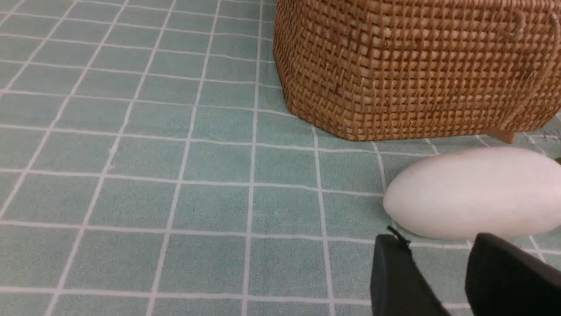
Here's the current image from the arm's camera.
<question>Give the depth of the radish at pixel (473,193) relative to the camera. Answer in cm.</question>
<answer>23.0</answer>
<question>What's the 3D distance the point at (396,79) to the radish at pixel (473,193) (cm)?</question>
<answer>9.6</answer>
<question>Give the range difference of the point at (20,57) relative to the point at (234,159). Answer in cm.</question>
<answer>4.4</answer>
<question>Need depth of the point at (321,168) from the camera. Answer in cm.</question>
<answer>29.1</answer>
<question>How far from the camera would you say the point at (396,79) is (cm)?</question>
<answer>27.9</answer>
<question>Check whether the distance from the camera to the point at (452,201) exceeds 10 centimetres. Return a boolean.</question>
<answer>True</answer>
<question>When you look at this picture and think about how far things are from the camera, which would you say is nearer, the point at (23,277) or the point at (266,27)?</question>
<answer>point at (23,277)</answer>
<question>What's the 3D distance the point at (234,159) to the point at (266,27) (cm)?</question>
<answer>19.1</answer>
